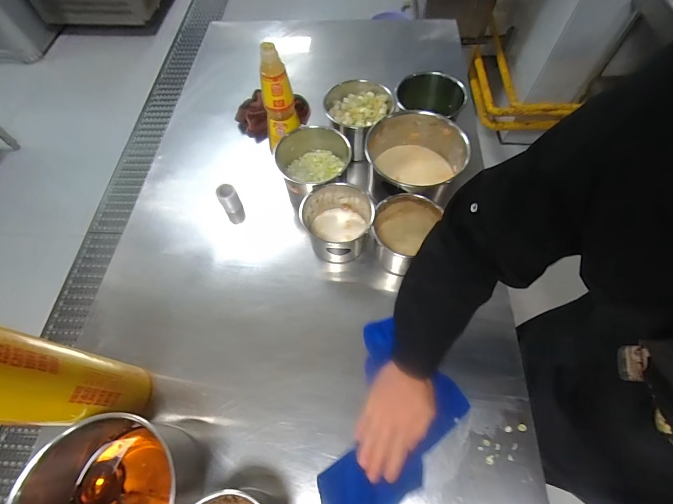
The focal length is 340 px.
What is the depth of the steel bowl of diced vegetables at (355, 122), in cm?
75.9
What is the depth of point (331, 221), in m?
0.608
